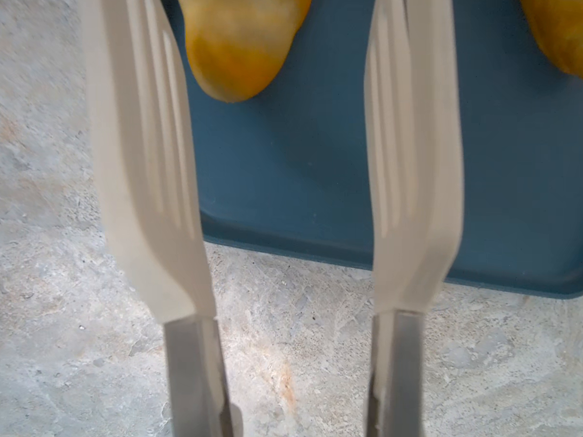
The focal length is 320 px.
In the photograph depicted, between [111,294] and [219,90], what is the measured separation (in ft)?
0.35

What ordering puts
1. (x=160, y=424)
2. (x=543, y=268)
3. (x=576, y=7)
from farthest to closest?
(x=543, y=268), (x=160, y=424), (x=576, y=7)

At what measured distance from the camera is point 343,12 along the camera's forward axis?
0.16m

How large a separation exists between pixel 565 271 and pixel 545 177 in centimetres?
5.9

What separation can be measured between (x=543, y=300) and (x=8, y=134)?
0.30 meters

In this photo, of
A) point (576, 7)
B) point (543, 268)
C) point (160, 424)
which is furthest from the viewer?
point (543, 268)

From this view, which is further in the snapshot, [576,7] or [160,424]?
[160,424]

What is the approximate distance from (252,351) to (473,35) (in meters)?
0.19

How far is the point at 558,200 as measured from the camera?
0.19m

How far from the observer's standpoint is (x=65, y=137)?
152 mm

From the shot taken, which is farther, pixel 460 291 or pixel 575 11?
pixel 460 291

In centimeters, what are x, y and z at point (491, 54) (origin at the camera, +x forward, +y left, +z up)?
(17.1, -10.1, 7.6)

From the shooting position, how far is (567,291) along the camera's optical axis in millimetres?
187

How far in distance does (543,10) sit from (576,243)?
0.12 meters

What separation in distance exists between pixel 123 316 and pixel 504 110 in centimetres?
22.2

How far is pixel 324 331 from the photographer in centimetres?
17.9

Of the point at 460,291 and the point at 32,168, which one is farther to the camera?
the point at 460,291

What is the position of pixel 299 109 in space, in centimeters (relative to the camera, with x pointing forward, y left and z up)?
(16.1, -0.4, 4.7)

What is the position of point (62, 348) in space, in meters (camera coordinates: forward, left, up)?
(0.160, 0.114, -0.061)

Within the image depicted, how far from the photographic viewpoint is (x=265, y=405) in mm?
178

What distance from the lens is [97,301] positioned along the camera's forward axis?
0.526 feet

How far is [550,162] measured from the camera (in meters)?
0.18

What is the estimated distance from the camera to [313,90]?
0.16 m
